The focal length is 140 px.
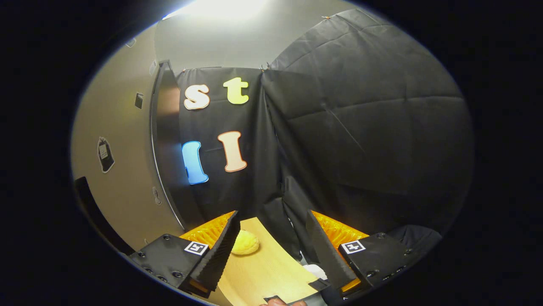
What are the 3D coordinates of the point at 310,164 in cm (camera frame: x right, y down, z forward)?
(12.4, 3.1, 43.0)

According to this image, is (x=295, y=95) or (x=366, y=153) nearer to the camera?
(x=366, y=153)

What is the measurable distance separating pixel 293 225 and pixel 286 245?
0.147 metres

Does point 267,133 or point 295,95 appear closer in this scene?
point 295,95

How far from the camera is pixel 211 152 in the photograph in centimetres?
49.5

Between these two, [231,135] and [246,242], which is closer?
[246,242]

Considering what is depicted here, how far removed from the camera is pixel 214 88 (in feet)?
1.620

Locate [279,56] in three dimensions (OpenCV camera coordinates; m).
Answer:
(0.030, -0.494, 0.442)

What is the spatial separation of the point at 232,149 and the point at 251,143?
0.094m

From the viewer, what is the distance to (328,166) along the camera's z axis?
1.141 ft

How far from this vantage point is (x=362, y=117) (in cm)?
21.9

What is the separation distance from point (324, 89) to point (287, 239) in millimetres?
693

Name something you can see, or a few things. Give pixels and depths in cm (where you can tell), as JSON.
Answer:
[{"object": "black cloth wall", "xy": [360, 140], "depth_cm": 23.7}, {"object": "tabletop", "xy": [271, 267]}]

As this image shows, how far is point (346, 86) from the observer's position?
22.8cm

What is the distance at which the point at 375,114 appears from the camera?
0.189 metres

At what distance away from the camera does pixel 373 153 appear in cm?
21.2

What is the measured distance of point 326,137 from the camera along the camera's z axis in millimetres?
329

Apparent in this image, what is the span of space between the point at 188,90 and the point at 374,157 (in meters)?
0.666
